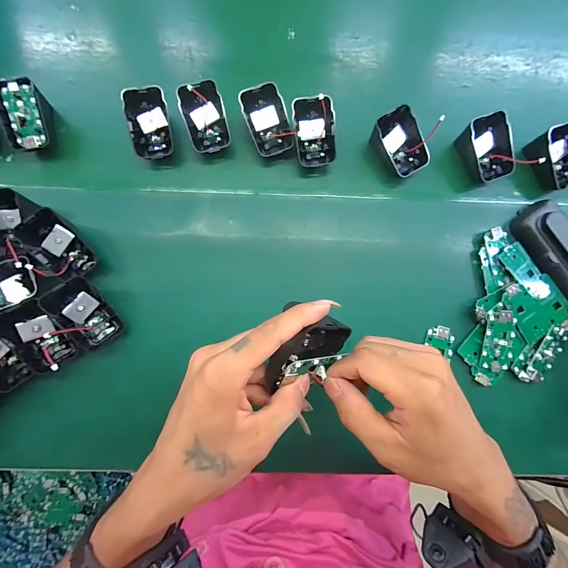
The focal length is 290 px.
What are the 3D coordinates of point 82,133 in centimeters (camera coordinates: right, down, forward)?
(-24.6, -18.5, 35.9)

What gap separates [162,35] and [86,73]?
1.649 ft

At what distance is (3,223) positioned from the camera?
305mm

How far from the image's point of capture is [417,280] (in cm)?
32.6

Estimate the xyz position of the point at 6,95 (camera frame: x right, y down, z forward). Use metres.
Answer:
(-0.294, -0.200, 0.312)

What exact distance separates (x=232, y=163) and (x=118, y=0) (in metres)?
0.647

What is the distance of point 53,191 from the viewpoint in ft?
1.013

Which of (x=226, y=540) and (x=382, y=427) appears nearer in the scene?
(x=382, y=427)

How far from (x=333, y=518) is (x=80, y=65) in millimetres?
619

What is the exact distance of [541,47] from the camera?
37.3cm

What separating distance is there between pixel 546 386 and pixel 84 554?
439 millimetres

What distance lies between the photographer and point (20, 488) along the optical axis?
623 mm

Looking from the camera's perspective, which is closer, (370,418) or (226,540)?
(370,418)

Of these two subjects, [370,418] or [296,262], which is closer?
[370,418]

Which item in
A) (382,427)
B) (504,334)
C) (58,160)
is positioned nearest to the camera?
(382,427)

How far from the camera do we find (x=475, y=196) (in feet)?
1.136

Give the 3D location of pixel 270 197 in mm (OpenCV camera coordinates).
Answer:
(-15, -100, 339)

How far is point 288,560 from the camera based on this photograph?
1.043ft

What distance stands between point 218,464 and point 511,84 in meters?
0.521

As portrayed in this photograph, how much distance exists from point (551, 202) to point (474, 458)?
0.948 ft

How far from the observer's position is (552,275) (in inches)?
12.51

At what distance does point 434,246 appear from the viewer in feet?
1.094

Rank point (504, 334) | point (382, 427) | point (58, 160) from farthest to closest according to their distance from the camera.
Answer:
1. point (58, 160)
2. point (504, 334)
3. point (382, 427)
